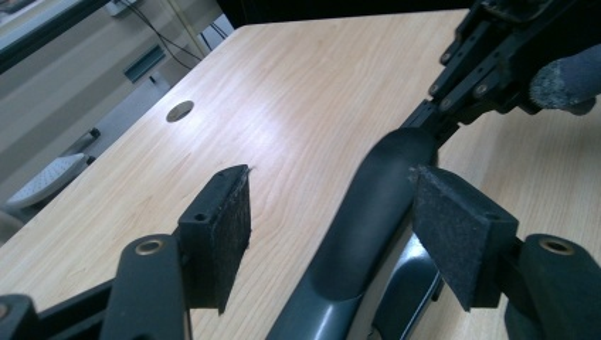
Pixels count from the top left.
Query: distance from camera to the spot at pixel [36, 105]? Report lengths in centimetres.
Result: About 117.0 cm.
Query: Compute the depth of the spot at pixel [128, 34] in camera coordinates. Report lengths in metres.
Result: About 1.317 m.
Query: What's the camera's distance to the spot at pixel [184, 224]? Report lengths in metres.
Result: About 0.069 m.
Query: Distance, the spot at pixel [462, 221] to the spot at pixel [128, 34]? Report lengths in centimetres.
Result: About 158.5 cm.
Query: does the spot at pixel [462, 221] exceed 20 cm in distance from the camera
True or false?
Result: False.
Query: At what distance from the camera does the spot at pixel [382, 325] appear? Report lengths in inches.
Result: About 7.2 in.
